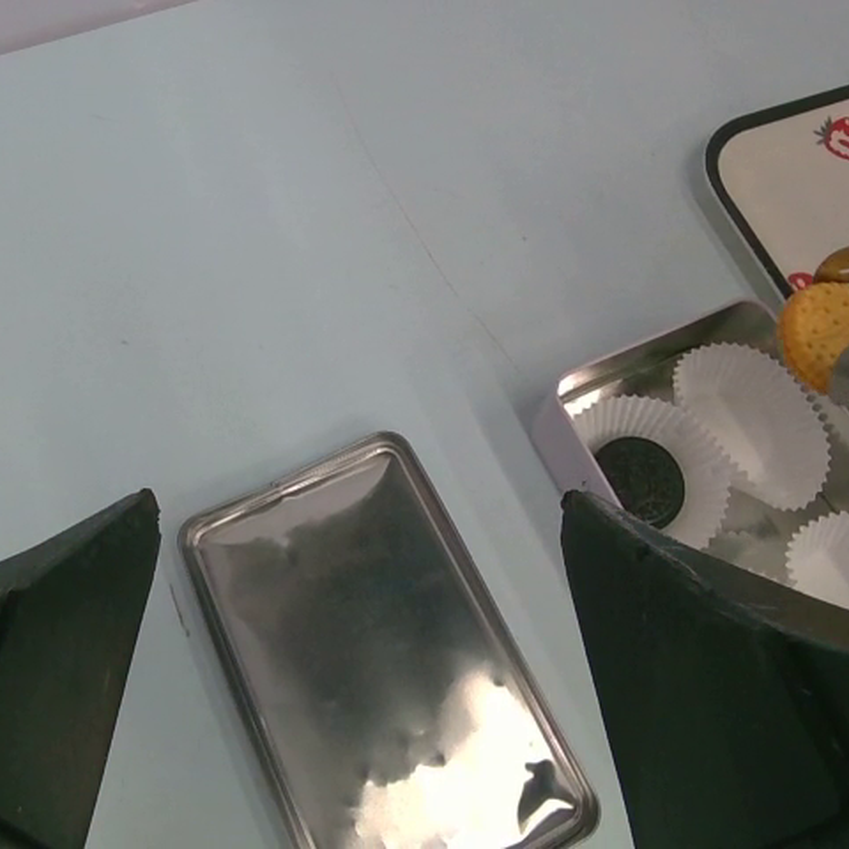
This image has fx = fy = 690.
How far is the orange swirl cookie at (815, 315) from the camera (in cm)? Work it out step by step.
Actual size ~ 2.9 cm
Edge pixels: (793, 293), (846, 348)
Size in the image = sqrt((846 - 793)**2 + (348 - 293)**2) = 76 px
Depth = focal length * actual size / size in the image = 690 * 2.9 / 76 = 26.3 cm
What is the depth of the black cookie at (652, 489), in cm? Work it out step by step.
Actual size ~ 4.5 cm
Edge pixels: (622, 438), (672, 521)
Size in the image = sqrt((672 - 622)**2 + (521 - 438)**2) = 97 px
Depth = focal length * actual size / size in the image = 690 * 4.5 / 97 = 32.0 cm
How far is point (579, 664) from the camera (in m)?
0.305
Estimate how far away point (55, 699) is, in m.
0.101
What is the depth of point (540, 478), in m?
0.336
